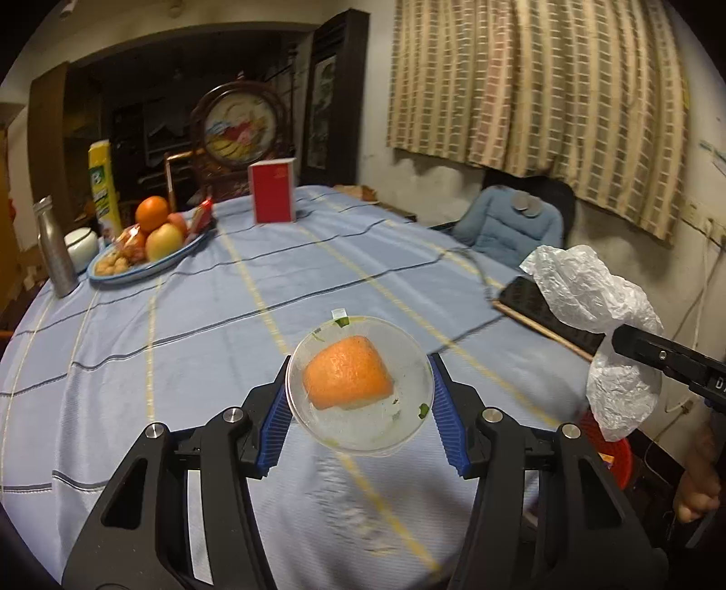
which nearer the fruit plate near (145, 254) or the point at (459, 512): The point at (459, 512).
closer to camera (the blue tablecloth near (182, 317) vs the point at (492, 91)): The blue tablecloth near (182, 317).
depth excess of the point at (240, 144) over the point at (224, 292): 8.9 inches.
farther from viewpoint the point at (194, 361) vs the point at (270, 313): The point at (270, 313).
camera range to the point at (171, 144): 136.0 inches.
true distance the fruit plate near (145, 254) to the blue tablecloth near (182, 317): 9.0 inches.
